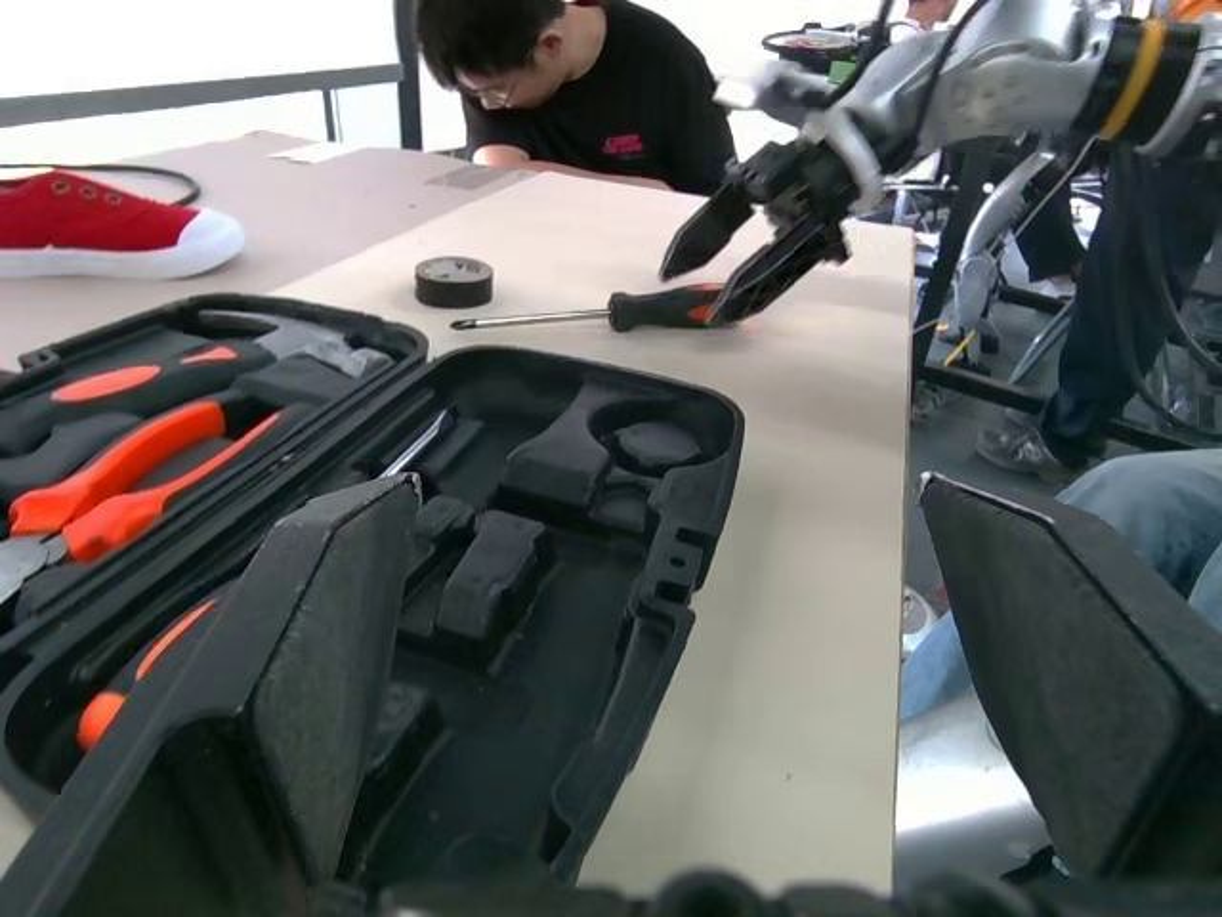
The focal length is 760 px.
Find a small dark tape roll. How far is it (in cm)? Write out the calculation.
Position in the image: (447, 281)
Opposite edges: (417, 282), (491, 282)
Apparent span = 491 - 417 = 74 px
Physical span ≈ 4.6 cm
Depth = focal length × physical span / apparent span = 760 × 4.6 / 74 = 47.2 cm
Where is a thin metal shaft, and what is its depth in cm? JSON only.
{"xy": [587, 314], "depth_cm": 45.9}
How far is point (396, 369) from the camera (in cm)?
32.5
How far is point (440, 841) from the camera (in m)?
0.17
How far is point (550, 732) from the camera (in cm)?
19.2
